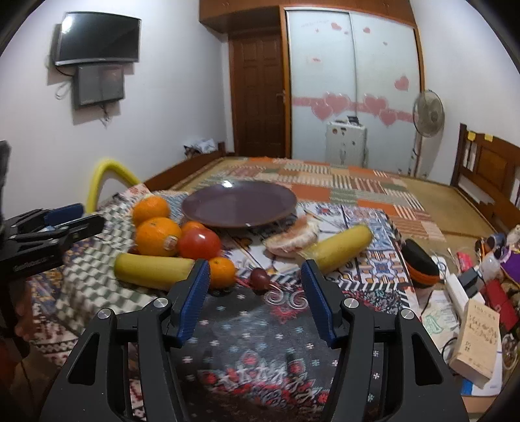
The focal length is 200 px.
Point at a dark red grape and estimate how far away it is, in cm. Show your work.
Location: (259, 277)
Edges: (251, 270), (267, 291)
Apparent span = √((267 − 251)² + (291 − 270)²) = 26 px
Real span ≈ 2.6 cm
Distance from the camera = focal length × real span ÷ apparent span = 200 × 2.6 ÷ 26 = 20.0 cm
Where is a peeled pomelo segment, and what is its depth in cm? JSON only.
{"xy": [292, 235], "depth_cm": 24.2}
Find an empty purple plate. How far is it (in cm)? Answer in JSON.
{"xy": [239, 203], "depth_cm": 35.6}
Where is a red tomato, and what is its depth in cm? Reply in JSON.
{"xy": [199, 242], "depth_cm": 20.5}
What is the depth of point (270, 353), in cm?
13.1
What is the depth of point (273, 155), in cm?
276.3
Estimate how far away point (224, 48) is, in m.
2.145
